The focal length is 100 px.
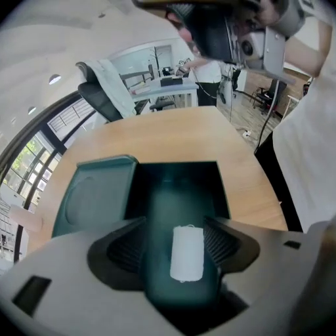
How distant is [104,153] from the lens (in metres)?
0.301

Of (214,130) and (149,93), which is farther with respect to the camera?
(149,93)

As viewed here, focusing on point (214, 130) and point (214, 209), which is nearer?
point (214, 209)

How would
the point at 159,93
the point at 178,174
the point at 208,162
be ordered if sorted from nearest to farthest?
the point at 208,162, the point at 178,174, the point at 159,93

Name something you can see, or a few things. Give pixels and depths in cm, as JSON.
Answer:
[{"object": "box", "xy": [160, 191], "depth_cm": 18.3}]

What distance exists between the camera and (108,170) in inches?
5.99

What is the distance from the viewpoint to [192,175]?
0.552 ft

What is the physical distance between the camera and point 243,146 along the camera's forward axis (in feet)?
0.703

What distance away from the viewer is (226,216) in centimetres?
9.9

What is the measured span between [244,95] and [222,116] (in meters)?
4.254

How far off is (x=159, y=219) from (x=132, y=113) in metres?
0.818

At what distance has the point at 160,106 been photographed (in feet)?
2.830

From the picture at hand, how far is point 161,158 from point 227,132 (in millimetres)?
209

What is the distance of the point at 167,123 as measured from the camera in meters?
0.342

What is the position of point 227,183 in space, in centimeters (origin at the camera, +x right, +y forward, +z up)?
(11.2, 16.7, -3.1)

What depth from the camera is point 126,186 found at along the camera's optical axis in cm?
13.0

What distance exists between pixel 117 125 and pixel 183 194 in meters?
0.435

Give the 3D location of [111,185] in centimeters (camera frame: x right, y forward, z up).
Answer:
(-8.2, 13.5, -2.5)
